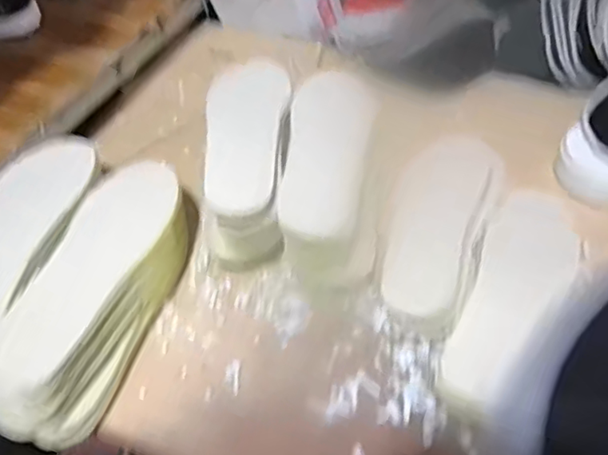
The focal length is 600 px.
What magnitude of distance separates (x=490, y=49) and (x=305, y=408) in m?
0.537

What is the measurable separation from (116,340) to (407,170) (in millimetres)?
328

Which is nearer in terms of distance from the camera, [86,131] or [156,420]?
[156,420]

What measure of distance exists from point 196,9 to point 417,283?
534 millimetres

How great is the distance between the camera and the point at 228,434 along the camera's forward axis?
1.615 feet

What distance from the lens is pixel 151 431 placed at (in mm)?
489

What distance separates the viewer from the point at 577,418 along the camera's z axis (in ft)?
0.935

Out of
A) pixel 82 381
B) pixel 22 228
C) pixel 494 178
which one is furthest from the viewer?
pixel 494 178

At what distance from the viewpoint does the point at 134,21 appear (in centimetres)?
76.8

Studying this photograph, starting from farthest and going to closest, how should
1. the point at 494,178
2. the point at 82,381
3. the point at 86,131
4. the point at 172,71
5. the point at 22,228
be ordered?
the point at 172,71 > the point at 86,131 > the point at 494,178 > the point at 22,228 > the point at 82,381

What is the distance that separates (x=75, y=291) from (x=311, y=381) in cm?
21.1

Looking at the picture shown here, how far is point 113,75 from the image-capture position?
703mm

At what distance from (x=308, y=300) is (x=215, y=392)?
0.122m

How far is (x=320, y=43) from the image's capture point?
83.2 cm

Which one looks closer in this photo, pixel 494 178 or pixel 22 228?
pixel 22 228

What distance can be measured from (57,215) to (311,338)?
25.9 centimetres

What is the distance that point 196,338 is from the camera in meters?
0.545

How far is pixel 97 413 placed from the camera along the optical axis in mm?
491

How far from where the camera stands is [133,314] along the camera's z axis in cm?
52.1

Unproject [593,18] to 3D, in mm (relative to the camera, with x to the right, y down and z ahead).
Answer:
(350, -253, 732)

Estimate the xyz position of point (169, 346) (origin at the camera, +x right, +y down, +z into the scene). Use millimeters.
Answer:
(-122, 108, 539)

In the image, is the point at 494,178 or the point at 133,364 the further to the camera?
the point at 494,178

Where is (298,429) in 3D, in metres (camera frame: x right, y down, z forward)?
(-0.005, 0.165, 0.490)
